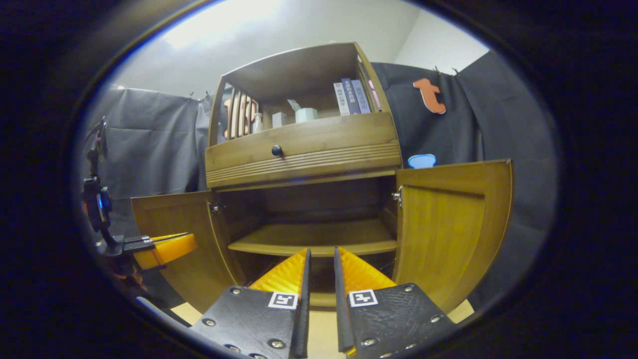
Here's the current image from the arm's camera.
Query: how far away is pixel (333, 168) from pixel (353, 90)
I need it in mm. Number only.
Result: 452
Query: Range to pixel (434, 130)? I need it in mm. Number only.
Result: 657
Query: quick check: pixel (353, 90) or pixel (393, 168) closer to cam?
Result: pixel (393, 168)
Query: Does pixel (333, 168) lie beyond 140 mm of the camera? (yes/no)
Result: yes
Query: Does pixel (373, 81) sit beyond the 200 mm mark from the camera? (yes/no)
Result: yes
